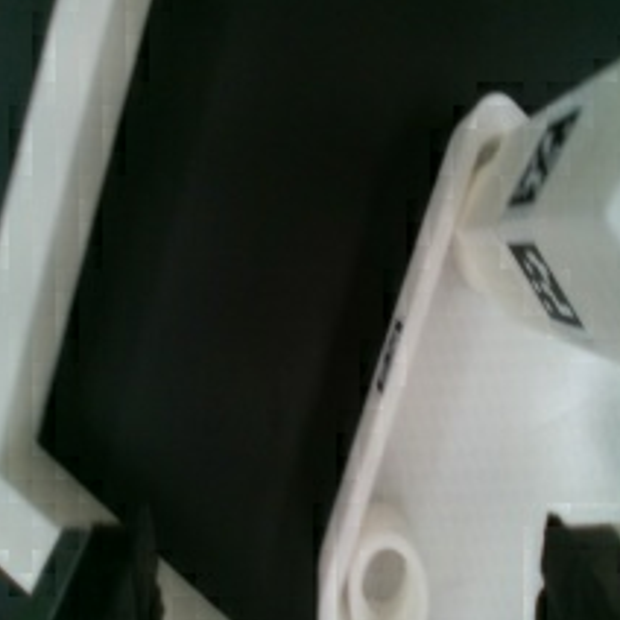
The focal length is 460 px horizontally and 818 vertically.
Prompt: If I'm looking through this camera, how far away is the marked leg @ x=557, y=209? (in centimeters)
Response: Somewhere near 11.2 centimeters.

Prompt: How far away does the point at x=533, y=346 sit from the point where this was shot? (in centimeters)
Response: 21.9 centimeters.

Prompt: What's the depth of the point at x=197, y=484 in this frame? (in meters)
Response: It's about 0.229 meters away.

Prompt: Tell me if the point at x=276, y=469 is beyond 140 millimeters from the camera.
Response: Yes.

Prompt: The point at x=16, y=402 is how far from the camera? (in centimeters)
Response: Approximately 20.1 centimeters.

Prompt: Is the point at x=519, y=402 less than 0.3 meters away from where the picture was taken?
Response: Yes.

